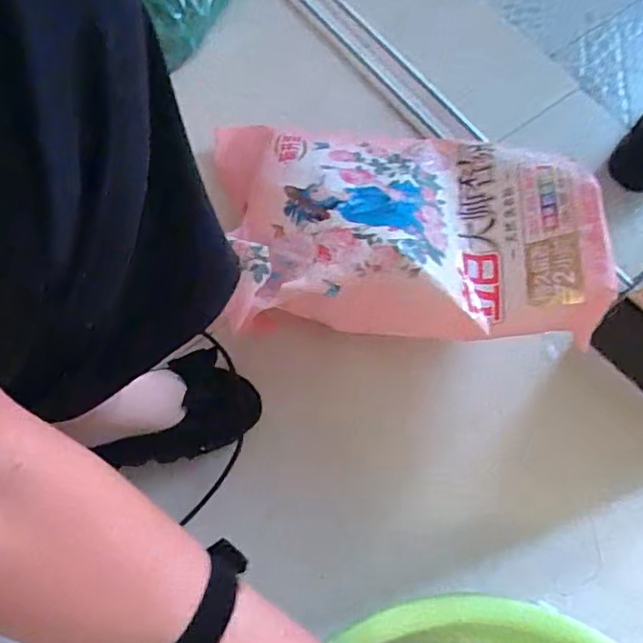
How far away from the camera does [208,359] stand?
1.894ft

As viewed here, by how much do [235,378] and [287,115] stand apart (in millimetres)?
530

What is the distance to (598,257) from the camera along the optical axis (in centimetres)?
48.2

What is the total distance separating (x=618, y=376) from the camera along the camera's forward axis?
0.591 m

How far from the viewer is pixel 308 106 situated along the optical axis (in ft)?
2.967

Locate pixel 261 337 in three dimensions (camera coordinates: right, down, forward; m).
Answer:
(-0.060, 0.016, 0.571)

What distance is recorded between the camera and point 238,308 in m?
0.546

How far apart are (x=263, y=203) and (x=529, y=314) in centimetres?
28.7

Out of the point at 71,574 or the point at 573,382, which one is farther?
the point at 573,382

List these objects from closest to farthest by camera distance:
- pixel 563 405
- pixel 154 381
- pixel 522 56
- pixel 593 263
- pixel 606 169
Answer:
1. pixel 593 263
2. pixel 154 381
3. pixel 563 405
4. pixel 606 169
5. pixel 522 56

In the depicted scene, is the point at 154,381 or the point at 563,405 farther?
the point at 563,405

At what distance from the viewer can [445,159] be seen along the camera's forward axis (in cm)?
63.2

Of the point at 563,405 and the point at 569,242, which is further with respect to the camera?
the point at 563,405

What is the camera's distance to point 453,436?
569mm

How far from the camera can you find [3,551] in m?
0.235

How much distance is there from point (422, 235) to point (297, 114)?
1.601 feet

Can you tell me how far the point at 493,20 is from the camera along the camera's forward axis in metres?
1.073

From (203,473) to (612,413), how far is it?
41.7cm

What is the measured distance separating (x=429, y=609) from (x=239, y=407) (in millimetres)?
244

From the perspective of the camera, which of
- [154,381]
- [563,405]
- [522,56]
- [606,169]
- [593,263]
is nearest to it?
[593,263]

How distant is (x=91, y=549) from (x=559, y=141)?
76.0 cm

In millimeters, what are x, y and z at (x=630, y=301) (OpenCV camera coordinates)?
(292, -19, 544)

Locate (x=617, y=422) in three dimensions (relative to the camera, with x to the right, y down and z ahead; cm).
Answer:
(30.3, 10.3, 58.7)
